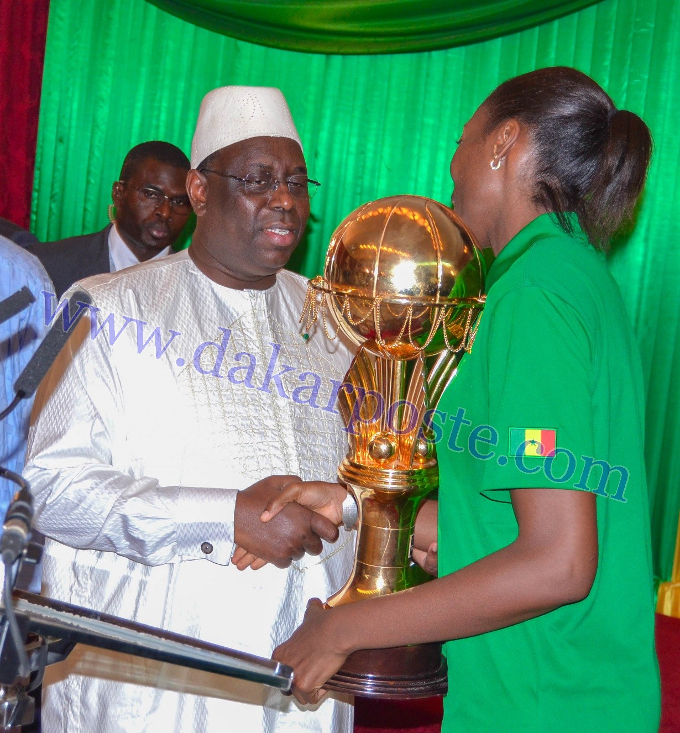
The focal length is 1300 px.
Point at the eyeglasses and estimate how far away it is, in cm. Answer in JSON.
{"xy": [272, 184], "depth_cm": 189.9}
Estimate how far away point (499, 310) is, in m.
1.362
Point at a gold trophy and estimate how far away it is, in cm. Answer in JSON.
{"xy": [392, 397], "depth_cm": 156.1}
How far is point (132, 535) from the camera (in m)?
1.672
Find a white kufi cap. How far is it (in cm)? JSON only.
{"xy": [240, 119], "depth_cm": 194.2}
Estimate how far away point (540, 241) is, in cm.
137.9
